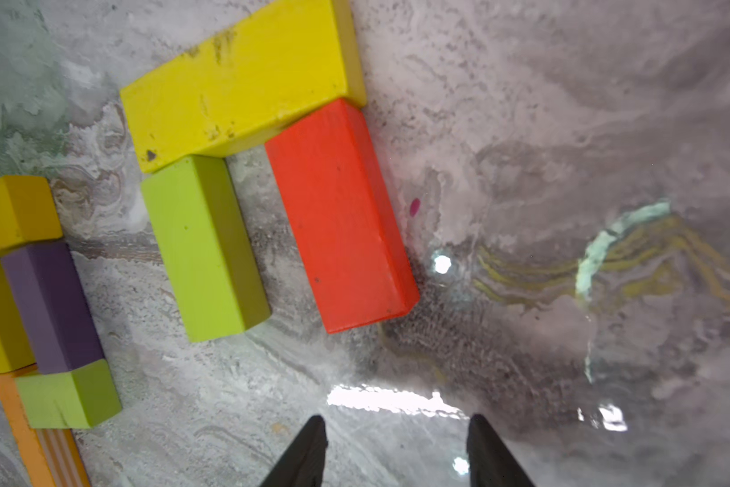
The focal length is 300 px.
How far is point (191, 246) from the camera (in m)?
0.109
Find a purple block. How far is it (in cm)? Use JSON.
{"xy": [41, 272], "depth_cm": 14.7}
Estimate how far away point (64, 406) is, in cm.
15.7
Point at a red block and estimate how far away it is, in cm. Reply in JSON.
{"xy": [323, 158], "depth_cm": 8.6}
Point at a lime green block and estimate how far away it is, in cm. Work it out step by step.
Pixel: (189, 196)
Opposite edges: (163, 259), (246, 234)
Size in the image = sqrt((246 - 163)^2 + (259 - 234)^2) = 87 px
Actual size: about 3.3 cm
Distance = focal length * actual size / size in the image = 300 * 3.3 / 87 = 11.4 cm
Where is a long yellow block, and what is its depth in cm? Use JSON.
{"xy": [278, 65], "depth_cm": 8.6}
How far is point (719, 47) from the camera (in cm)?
6.7
